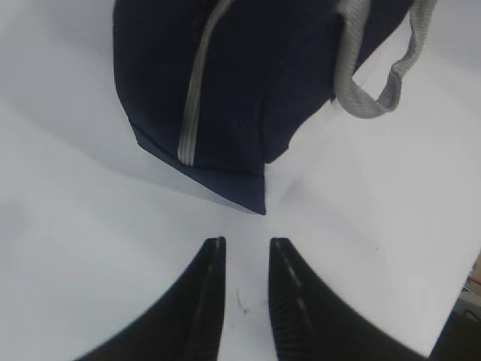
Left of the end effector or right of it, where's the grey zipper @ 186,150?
left
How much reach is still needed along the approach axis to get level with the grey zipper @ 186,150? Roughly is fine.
0.18 m
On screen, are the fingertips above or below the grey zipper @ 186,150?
below
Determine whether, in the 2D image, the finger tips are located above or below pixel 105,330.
above
